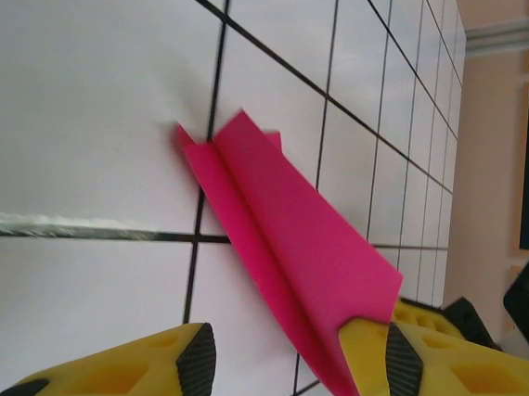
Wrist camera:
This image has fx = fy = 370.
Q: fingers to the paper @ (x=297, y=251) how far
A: About 78 mm.
